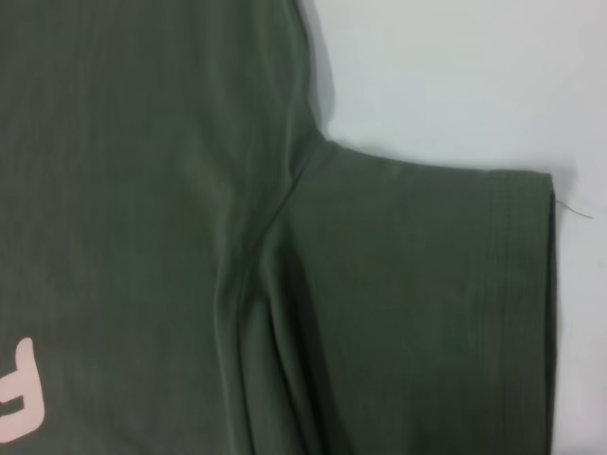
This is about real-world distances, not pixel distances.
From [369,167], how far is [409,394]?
89mm

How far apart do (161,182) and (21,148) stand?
0.366 ft

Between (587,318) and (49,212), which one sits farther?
(49,212)

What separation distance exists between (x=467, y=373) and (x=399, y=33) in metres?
0.140

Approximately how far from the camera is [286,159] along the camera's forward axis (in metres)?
0.246

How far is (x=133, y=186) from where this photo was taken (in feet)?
0.943

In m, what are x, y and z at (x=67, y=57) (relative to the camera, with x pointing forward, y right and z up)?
(0.336, -0.139, 0.100)

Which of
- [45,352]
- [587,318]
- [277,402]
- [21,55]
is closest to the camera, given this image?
[587,318]

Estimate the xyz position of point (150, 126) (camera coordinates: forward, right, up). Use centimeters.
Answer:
(29.3, -8.0, 5.2)

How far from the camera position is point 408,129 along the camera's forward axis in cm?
23.1

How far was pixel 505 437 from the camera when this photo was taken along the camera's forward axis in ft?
0.622

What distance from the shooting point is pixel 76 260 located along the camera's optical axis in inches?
11.52

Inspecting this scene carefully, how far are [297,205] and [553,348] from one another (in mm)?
110

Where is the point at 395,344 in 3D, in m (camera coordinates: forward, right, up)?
(0.211, 0.032, -0.042)

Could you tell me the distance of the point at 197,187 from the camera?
26.5 centimetres

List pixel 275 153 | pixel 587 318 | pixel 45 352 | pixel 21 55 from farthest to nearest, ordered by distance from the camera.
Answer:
pixel 21 55
pixel 45 352
pixel 275 153
pixel 587 318

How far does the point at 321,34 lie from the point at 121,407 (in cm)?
19.0

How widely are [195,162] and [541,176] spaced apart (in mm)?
151

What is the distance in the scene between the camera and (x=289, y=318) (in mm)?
226

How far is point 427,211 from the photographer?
0.713 feet

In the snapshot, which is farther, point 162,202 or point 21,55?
point 21,55

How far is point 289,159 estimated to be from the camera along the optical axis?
245 mm

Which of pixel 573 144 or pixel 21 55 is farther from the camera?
pixel 21 55
